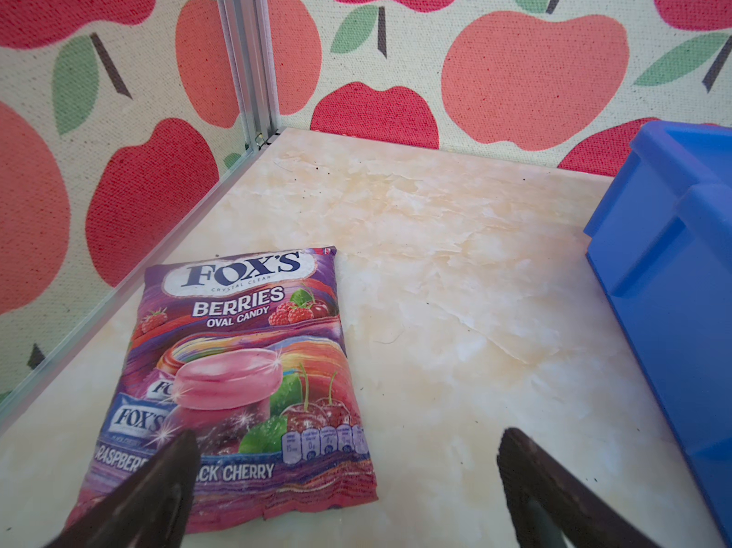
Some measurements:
Tell me the up/down offset of the blue plastic bin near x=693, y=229 relative to the end effector's line of sight in the wrist image. Report lengths in inches.
Answer: up: 1.4
Which side would I find the blue plastic bin on relative to my fingers, left or right?
Answer: right
How far away along the pointing direction is the blue plastic bin from the gripper fingertips? Report lengths in inches. Leave out the unit.
Answer: 3.1
